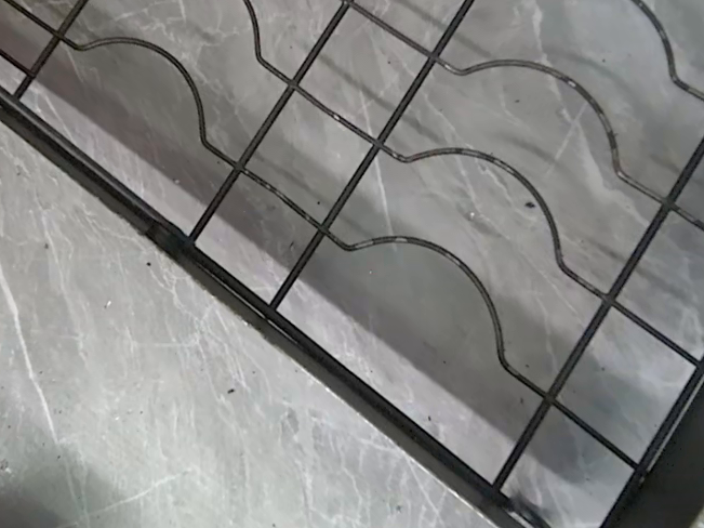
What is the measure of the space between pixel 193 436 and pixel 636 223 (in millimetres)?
174

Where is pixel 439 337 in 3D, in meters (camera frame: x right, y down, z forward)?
(0.029, 0.023, 0.265)

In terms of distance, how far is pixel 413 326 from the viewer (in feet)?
0.87

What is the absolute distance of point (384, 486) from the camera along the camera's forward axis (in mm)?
267

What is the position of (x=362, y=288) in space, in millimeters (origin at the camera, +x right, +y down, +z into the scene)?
(2, 7, 269)

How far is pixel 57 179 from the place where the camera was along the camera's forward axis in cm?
28.7

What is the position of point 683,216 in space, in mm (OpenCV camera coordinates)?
(106, -16, 247)

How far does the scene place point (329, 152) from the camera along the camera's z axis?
0.27 m

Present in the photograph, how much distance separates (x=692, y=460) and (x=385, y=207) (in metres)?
0.12

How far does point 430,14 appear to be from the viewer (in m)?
0.27

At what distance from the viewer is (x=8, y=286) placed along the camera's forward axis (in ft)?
0.94

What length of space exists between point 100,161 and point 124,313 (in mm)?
58

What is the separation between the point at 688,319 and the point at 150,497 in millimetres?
198

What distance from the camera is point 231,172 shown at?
0.27 m

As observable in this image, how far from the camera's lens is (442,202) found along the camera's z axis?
0.27 meters

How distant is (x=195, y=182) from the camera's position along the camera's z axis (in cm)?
27.7
